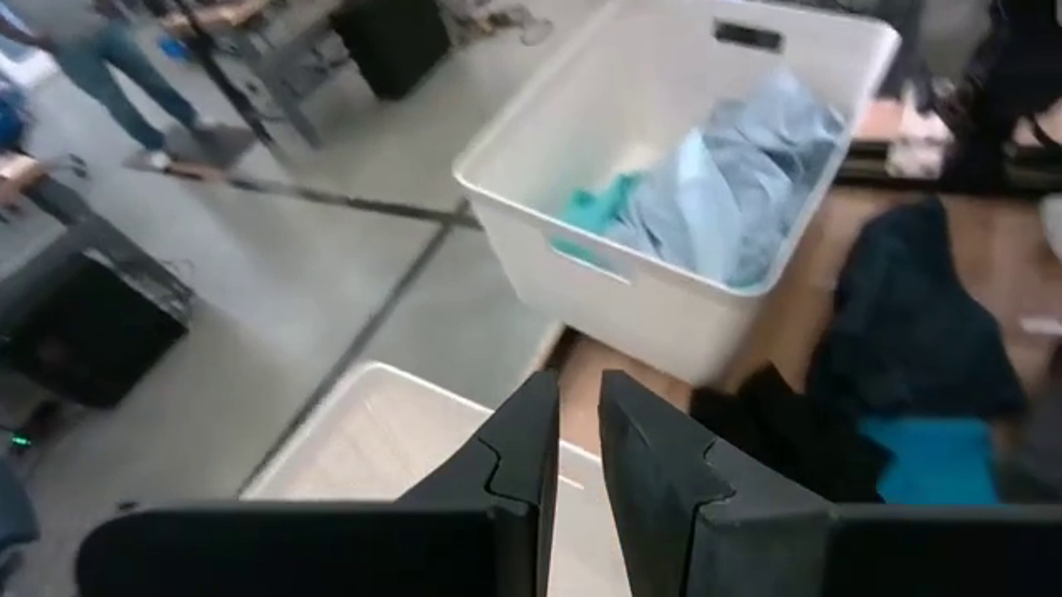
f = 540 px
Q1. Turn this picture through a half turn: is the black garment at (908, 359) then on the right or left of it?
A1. left

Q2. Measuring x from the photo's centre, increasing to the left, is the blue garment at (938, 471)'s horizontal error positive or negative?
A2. negative

